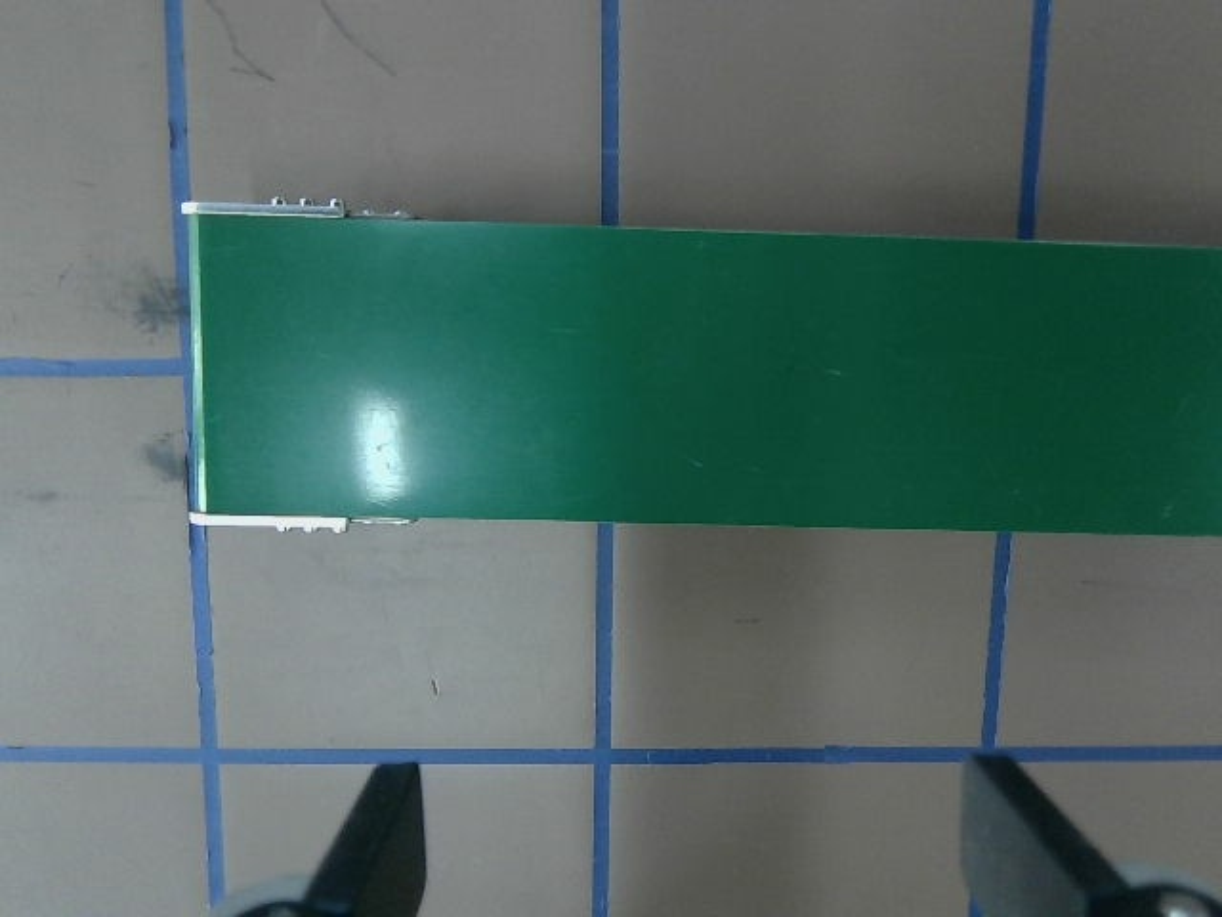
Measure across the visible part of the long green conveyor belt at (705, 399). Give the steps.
Physical size ≈ 14.7 cm
Opposite edges: (704, 521), (708, 231)
Size in the image = √((708 − 704)² + (521 − 231)²) = 290 px
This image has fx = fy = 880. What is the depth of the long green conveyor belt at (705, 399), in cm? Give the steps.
Depth = focal length × physical size / size in the image = 880 × 14.7 / 290 = 44.6 cm
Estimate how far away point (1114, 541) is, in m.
0.535
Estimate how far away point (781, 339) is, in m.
0.447
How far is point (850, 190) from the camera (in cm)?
50.6
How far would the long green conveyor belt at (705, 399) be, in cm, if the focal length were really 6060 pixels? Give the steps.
Depth = focal length × physical size / size in the image = 6060 × 14.7 / 290 = 307.2 cm
